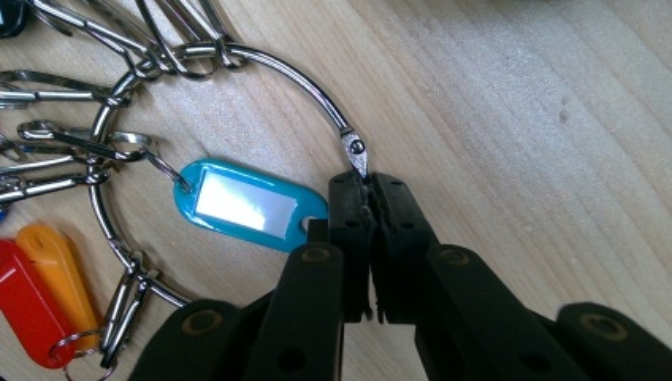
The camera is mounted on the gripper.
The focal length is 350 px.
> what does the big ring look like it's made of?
shiny silver metal
> What depth does the camera see the teal tag at (243, 205) at? Round it. Don't use digits.
four inches
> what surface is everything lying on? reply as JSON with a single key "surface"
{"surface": "light wood-grain surface"}
> How far from the surface at (409, 354) is the teal tag at (243, 205)? Round it. Don't use digits.
three inches
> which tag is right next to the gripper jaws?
The teal tag with the white label is right next to the gripper jaws.
> distance camera the surface at (100, 153)
Round it. Don't use digits.
four inches
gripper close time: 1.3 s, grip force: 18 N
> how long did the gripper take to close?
The gripper took 1.3 s to close.
